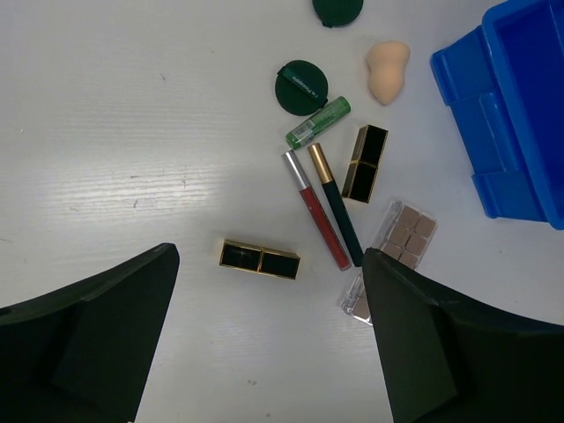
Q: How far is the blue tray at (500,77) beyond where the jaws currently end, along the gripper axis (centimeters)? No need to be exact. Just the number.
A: 18
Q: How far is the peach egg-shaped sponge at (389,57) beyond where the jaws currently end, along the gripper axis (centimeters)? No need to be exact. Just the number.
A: 23
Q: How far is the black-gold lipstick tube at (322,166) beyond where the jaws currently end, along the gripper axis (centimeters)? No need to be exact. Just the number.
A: 17
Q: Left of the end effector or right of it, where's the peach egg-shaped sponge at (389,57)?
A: right
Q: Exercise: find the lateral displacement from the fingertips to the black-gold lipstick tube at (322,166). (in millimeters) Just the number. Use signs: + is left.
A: -43
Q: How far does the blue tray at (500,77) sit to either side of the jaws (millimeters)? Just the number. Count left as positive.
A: -182
